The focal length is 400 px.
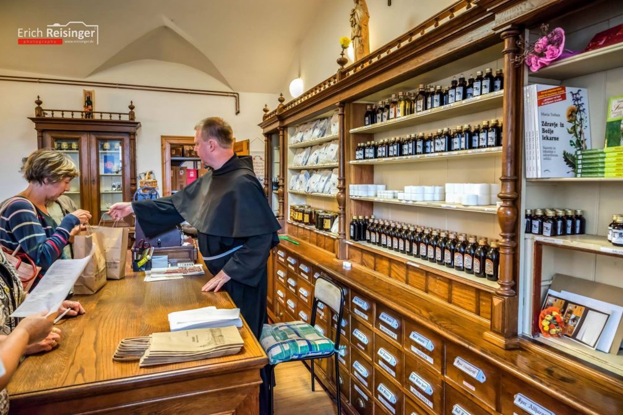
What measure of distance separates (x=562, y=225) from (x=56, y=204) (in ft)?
8.75

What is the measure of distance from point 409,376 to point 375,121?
5.60 feet

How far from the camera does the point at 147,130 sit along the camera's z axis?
19.1 feet

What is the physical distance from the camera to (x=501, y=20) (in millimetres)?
1551

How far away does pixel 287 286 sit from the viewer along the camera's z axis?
394 cm

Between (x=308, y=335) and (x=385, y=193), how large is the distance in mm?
1049

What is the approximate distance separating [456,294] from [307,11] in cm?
389

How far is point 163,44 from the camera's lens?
5465 millimetres

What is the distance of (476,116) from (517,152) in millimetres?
649

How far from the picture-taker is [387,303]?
2.12 meters

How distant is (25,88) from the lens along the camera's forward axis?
5297 millimetres

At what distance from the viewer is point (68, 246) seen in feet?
7.13

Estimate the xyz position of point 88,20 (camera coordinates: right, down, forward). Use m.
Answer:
(-2.63, -2.20, 4.68)

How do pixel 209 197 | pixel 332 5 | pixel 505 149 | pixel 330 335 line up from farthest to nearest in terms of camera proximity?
pixel 332 5 > pixel 330 335 > pixel 209 197 > pixel 505 149

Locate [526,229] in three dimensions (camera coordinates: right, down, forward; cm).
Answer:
(86, 9, 159)

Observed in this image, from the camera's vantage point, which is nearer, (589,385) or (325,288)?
(589,385)

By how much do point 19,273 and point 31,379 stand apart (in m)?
0.55

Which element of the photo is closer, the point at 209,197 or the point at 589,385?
the point at 589,385

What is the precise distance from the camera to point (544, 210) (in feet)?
5.13

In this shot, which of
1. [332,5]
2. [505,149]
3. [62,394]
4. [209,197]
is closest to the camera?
[62,394]

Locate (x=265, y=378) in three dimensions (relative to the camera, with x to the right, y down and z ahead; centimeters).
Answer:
(-26, 99, 230)

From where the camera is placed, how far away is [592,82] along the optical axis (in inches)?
61.1

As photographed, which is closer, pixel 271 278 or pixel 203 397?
pixel 203 397
